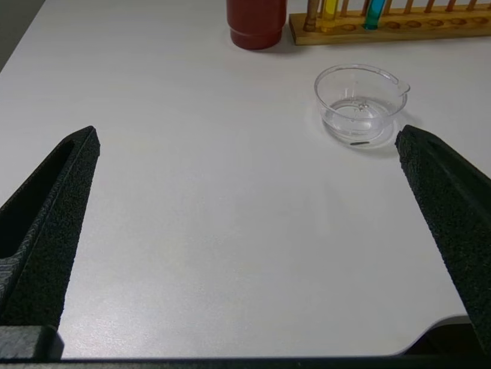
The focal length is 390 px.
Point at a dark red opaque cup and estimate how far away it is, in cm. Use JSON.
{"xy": [257, 1], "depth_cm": 45.9}
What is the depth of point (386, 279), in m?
0.286
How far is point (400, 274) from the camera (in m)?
0.288
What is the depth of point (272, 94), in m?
0.440
